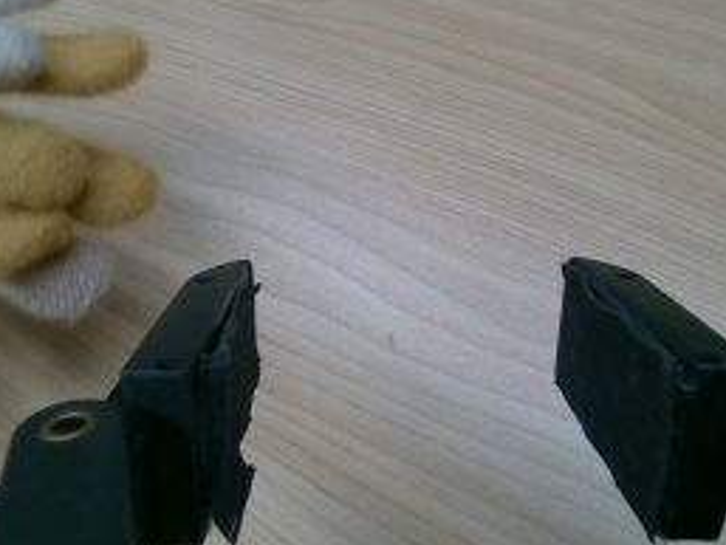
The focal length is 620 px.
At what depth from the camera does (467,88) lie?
0.24m

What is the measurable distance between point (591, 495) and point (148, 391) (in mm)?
133

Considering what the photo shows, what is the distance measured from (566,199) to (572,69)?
0.06 meters

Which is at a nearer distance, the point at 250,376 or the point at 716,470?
the point at 716,470

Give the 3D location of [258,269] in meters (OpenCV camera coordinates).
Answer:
(-0.035, -0.001, 0.208)

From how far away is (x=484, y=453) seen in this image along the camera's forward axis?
170 millimetres

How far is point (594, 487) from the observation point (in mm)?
162

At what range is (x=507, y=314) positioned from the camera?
7.48 inches

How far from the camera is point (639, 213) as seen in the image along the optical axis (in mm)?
203

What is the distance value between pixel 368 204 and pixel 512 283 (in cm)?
5.7

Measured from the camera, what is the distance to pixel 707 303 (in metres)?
0.18

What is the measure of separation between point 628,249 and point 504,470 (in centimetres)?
8.2

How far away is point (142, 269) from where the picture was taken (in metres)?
0.21

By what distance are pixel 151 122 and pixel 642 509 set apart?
0.757 feet

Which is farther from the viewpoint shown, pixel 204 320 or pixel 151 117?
pixel 151 117

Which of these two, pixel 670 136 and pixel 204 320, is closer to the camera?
pixel 204 320

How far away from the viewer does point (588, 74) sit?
23.7cm

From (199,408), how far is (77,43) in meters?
0.12

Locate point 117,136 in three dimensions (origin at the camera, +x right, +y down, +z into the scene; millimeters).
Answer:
(-100, -56, 249)

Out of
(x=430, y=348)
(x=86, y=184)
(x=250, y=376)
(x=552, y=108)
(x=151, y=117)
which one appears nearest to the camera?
(x=250, y=376)

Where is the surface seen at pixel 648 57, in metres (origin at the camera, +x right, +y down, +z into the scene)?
(0.111, -0.084, 0.238)

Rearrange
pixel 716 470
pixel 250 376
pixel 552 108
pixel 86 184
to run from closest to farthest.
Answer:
pixel 716 470 → pixel 250 376 → pixel 86 184 → pixel 552 108

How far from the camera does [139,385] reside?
69 mm
